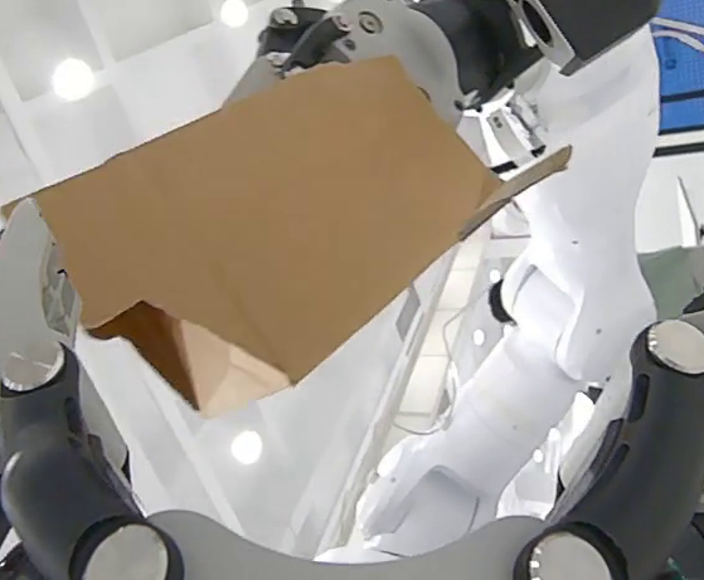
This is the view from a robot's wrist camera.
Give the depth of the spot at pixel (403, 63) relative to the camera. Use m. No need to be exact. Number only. 0.24
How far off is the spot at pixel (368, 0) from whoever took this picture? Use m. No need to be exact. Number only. 0.24
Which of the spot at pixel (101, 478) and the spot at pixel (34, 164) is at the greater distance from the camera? spot at pixel (34, 164)
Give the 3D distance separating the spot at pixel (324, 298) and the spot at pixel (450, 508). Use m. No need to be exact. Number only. 0.49
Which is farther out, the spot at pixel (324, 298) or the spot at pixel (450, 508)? spot at pixel (450, 508)
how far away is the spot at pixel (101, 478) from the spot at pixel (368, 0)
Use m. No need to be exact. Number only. 0.21
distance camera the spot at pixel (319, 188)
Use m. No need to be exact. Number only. 0.18
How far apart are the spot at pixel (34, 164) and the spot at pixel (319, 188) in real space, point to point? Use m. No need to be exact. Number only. 3.83
